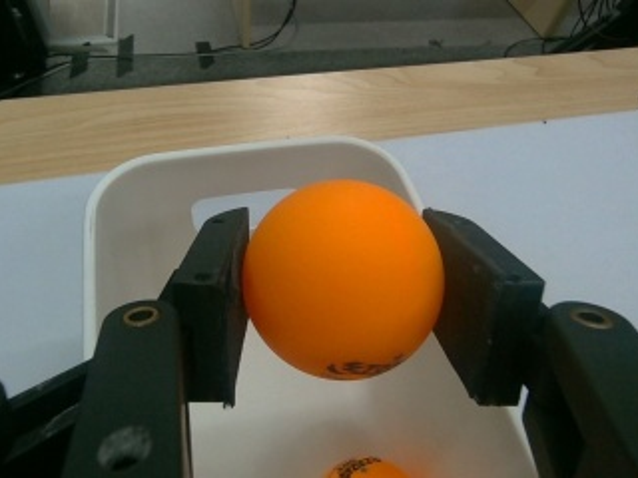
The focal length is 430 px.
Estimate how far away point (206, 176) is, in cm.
14.7
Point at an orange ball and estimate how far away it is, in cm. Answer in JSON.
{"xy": [341, 279], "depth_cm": 8.0}
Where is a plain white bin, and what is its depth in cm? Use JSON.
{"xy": [308, 423], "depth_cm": 18.5}
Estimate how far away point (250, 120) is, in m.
0.323
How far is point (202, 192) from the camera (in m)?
0.152
